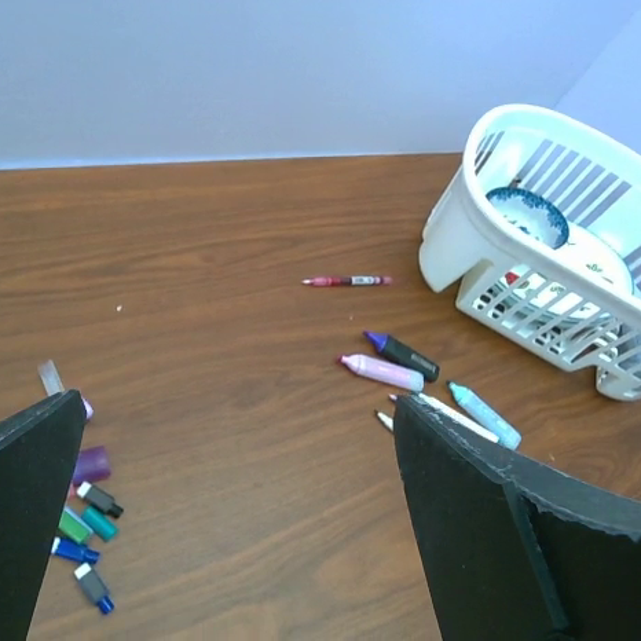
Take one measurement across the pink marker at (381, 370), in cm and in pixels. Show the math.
Actual size ~ 10.0 cm
Endpoints: (339, 358), (423, 383)
Size in the image = sqrt((423 - 339)**2 + (383 - 358)**2) = 88 px
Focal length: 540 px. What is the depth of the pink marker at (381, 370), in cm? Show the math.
Depth = focal length * actual size / size in the image = 540 * 10.0 / 88 = 61.4 cm
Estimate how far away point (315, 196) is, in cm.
73.9
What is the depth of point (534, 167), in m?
0.792
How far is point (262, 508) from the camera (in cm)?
48.5
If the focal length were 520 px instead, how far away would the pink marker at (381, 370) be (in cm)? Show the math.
Depth = focal length * actual size / size in the image = 520 * 10.0 / 88 = 59.1 cm
